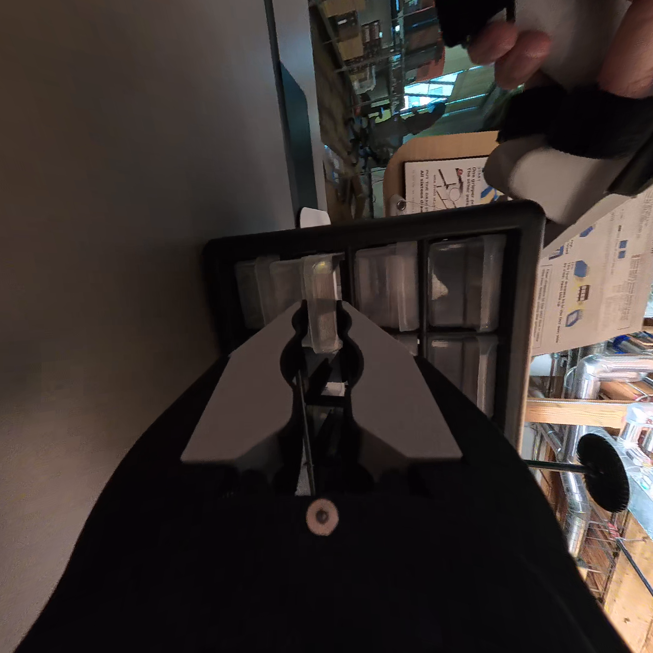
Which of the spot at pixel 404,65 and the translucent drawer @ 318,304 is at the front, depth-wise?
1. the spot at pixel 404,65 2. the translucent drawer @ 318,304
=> 2.
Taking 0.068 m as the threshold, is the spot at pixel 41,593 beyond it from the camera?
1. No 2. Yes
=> 2.
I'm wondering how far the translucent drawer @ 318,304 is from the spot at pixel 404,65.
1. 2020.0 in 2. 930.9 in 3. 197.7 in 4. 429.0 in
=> 3.
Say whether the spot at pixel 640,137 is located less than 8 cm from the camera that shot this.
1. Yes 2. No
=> 2.
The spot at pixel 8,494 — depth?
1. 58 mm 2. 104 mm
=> 2.
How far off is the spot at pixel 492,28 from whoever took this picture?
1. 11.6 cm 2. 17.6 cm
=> 1.
